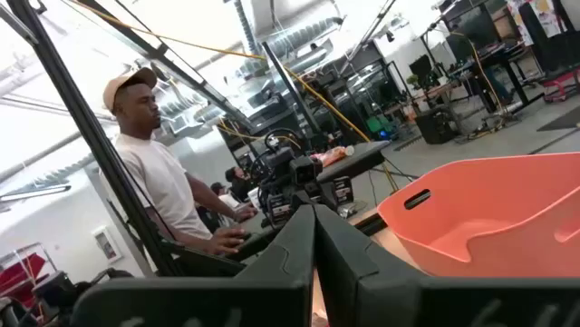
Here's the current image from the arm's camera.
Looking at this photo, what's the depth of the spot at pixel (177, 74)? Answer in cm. roughly 279.7 centimetres
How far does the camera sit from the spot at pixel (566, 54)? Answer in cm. roughly 319.5 centimetres
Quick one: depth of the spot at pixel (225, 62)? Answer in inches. roughly 167.1 inches
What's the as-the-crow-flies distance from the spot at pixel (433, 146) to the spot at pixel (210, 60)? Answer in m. roughly 3.377 metres
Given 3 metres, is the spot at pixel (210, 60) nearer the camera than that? no
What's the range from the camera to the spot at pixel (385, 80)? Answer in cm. roughly 486.5 centimetres
